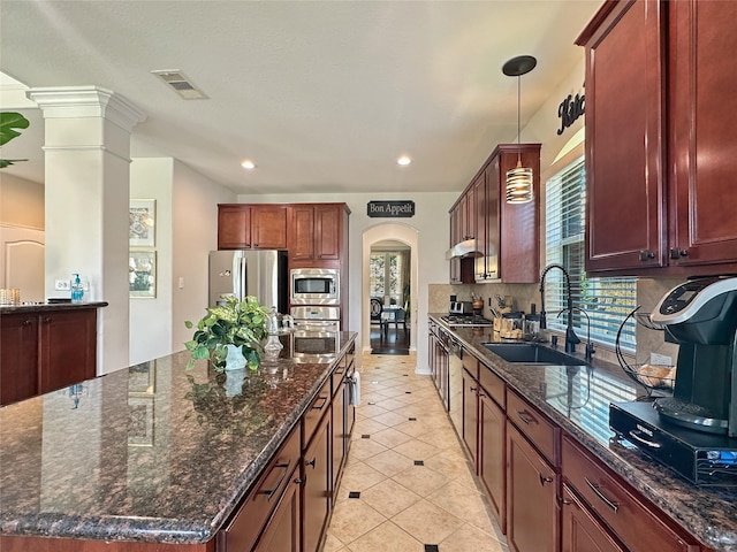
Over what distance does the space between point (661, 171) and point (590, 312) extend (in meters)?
1.31

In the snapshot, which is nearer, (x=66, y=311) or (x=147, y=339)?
(x=66, y=311)

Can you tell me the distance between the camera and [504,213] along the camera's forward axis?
9.71ft

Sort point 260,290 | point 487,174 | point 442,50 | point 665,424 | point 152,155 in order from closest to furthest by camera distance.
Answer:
1. point 665,424
2. point 442,50
3. point 487,174
4. point 152,155
5. point 260,290

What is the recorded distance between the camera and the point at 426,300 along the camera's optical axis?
5.71 m

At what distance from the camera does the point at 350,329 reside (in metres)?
5.64

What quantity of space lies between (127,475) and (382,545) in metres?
1.63

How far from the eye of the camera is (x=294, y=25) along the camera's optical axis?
1.99m

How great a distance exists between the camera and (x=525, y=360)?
2572mm

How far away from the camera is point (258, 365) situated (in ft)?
5.30

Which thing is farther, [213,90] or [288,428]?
[213,90]

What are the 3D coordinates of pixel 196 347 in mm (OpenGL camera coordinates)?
(-697, -291, -1480)

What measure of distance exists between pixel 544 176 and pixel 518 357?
1.42 metres

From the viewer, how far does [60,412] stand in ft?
3.69

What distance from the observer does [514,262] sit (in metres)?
2.97

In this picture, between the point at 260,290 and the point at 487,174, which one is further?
the point at 260,290

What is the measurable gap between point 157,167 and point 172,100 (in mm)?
1585

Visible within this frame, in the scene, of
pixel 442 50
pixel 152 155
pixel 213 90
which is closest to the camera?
pixel 442 50

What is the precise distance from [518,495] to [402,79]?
2.51m

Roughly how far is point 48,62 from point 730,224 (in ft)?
11.7

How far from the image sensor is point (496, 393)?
195 cm

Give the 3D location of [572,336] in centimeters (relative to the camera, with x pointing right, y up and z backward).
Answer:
(123, -36, -220)

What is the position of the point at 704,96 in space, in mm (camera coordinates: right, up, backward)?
(927, 498, -1011)
